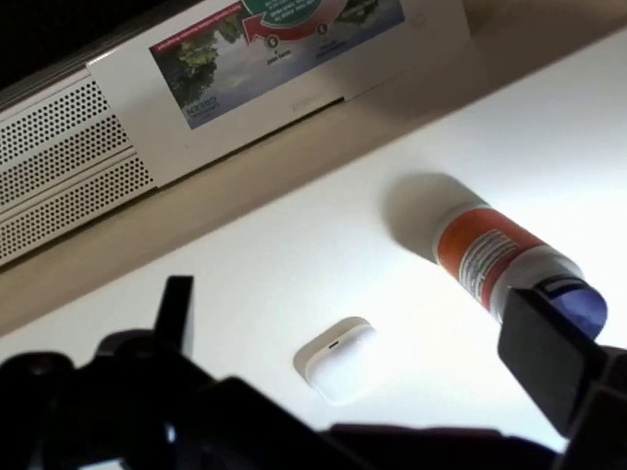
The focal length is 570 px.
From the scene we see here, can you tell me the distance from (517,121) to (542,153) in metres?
0.030

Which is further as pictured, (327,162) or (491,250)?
(327,162)

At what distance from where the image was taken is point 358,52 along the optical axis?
0.494m

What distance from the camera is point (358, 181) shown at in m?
0.352

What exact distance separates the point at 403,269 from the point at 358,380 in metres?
0.085

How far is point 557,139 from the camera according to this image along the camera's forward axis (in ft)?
1.215

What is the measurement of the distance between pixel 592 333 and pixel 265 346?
7.63 inches

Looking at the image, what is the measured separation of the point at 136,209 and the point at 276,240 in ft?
0.619

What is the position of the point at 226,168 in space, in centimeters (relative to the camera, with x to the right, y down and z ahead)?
(-7.4, -5.6, 47.8)

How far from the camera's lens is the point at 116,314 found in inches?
13.80

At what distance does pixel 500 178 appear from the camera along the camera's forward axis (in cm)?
37.4

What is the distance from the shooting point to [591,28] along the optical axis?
1.224ft

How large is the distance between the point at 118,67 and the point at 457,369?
355mm

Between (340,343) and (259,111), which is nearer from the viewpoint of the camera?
(340,343)

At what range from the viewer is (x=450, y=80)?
1.412 feet

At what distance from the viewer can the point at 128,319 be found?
0.353 m

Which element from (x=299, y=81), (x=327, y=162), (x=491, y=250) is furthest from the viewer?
(x=299, y=81)

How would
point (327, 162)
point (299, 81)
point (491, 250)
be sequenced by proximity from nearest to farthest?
point (491, 250) → point (327, 162) → point (299, 81)

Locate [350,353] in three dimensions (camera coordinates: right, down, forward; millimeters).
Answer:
(24, 80, 391)

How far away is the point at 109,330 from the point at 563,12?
1.357 feet

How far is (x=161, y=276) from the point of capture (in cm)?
34.7

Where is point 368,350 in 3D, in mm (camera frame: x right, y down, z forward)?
(37, 79, 395)

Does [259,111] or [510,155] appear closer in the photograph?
[510,155]
